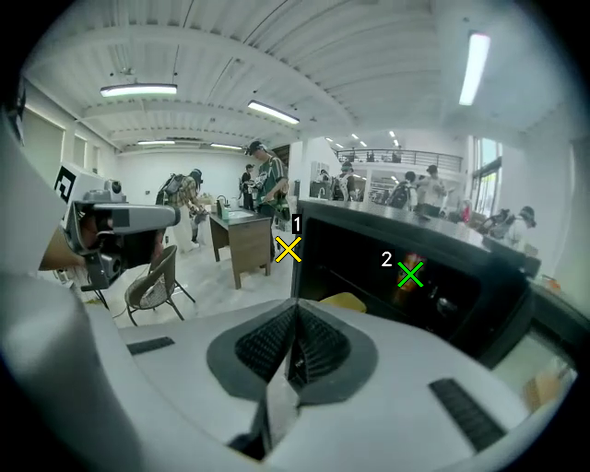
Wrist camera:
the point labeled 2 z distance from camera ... 0.9 feet
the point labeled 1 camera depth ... 7.9 feet
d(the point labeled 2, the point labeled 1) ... 7.2 feet
